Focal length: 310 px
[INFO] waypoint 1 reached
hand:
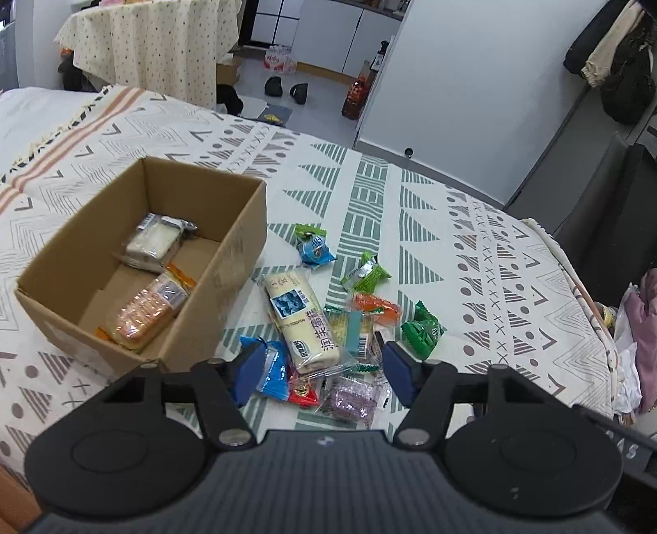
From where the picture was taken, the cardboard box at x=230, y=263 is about 22.4 cm away.
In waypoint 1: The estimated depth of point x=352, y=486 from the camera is 4.5 cm.
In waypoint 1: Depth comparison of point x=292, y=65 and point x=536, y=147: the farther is point x=292, y=65.
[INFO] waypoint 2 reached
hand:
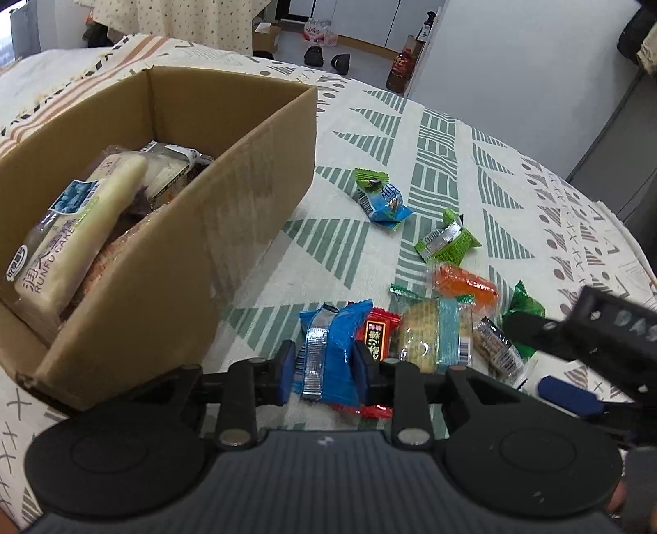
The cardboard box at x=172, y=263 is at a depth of 8.7 cm.
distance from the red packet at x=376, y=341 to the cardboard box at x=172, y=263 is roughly 11.5 cm
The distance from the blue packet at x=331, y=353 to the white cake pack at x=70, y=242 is 14.3 cm.
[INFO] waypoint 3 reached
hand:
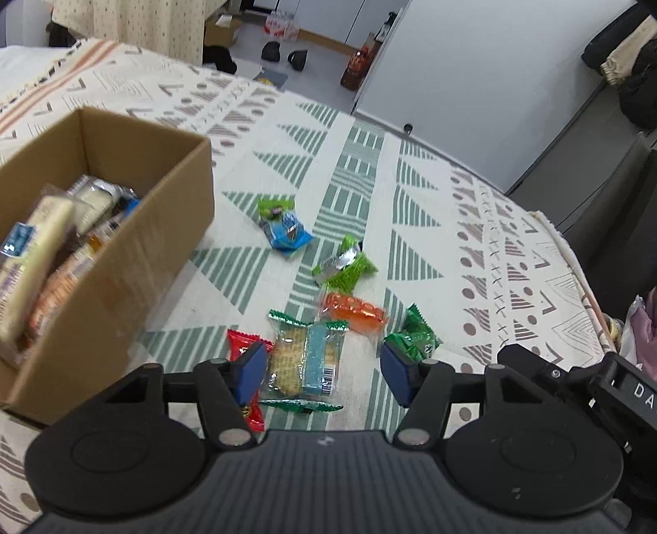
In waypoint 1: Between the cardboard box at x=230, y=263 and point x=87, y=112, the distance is 61.9 cm.
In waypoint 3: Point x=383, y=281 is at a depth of 29.0 cm.
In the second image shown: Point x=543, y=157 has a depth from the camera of 113.9 cm.
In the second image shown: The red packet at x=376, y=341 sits 16.3 cm from the camera.
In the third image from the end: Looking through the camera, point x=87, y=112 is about 45.1 cm away.
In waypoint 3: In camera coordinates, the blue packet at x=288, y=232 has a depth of 26.4 cm.
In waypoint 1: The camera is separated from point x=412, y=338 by 30.9 cm.
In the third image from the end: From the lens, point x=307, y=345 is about 24.8 cm away.
